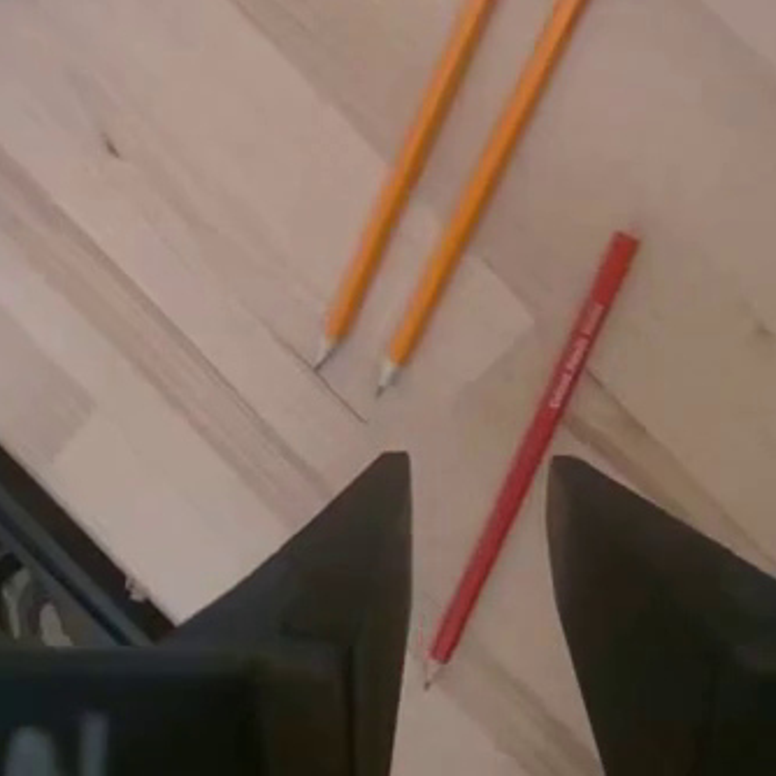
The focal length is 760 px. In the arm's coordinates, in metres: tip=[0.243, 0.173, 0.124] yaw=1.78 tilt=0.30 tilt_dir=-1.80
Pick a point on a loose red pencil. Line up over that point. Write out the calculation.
Loose red pencil: at (526, 449)
Spot straight below the gripper: (573, 327)
Gap right in the image ≈ -0.013 m
Gap up in the image ≈ -0.040 m
Image right, in the arm's axes = (cos(yaw), sin(yaw)) = (cos(1.78), sin(1.78)) = (-0.208, 0.978)
Image up, in the arm's axes = (-sin(yaw), cos(yaw)) = (-0.978, -0.208)
Move = gap right * image right + gap up * image up = -0.013 * (-0.208, 0.978) + (-0.040) * (-0.978, -0.208) = (0.042, -0.004) m
Target = tip + move = (0.243, 0.173) + (0.042, -0.004) = (0.285, 0.169) m
Distance to move = sqrt(0.042^2 + (-0.004)^2) = 0.042 m
Lined up already (within 0.02 m)? 0.042 >= 0.02, so no
